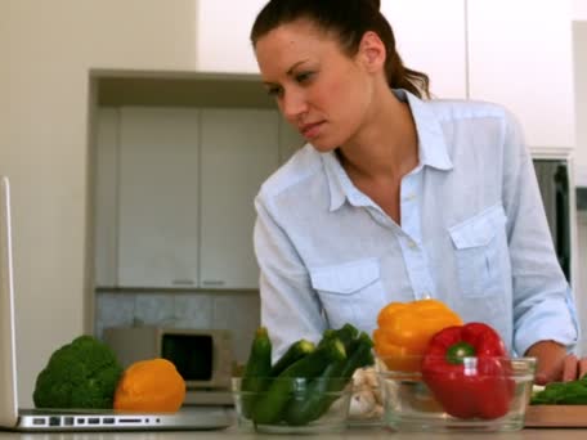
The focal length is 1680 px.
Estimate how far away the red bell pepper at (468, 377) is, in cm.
156.1
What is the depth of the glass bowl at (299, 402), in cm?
157.2
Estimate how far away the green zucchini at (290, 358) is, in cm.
159.2
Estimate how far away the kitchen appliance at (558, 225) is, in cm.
475.7
